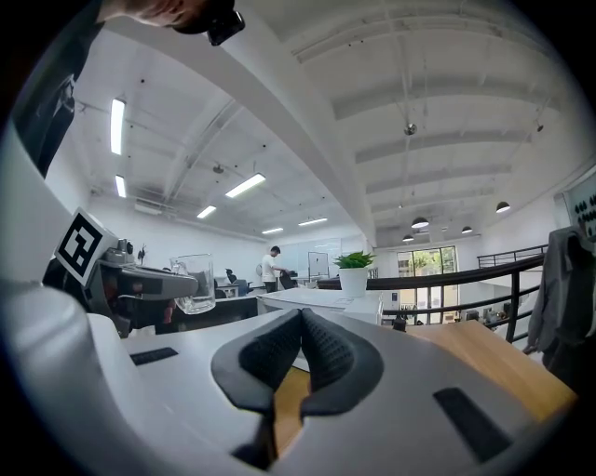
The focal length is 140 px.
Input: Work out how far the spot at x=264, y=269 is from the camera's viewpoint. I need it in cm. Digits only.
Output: 342
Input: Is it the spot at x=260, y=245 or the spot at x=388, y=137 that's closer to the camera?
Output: spot at x=388, y=137
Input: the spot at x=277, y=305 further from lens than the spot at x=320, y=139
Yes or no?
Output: No
